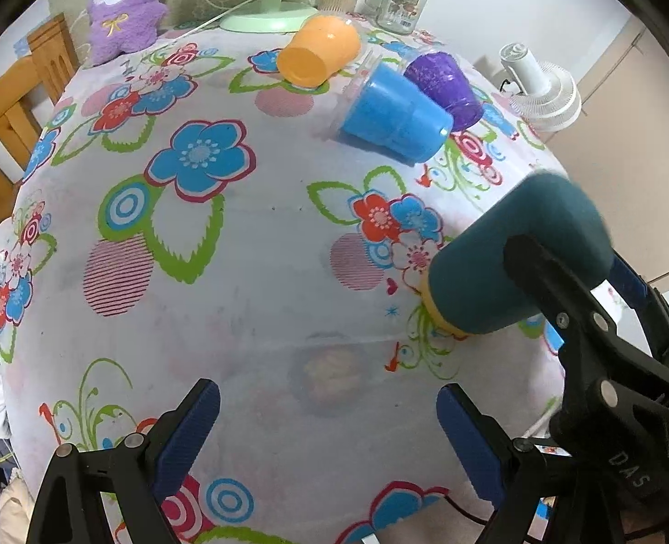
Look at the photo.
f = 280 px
What depth does the camera see the spot at pixel (x=189, y=231) at? Reply in plain English. The camera is 16.1 cm from the spot at pixel (x=189, y=231).
What margin of depth does the spot at pixel (x=167, y=217) have over the spot at pixel (x=388, y=459)? Reply in plain English. It's 3.0 cm farther away.
What is the distance between the camera and the spot at pixel (x=104, y=340)? Reply in plain English. Its depth is about 12.4 cm.
Is the spot at pixel (x=475, y=250) further away from the camera than the spot at pixel (x=336, y=151)? Return a boolean. false
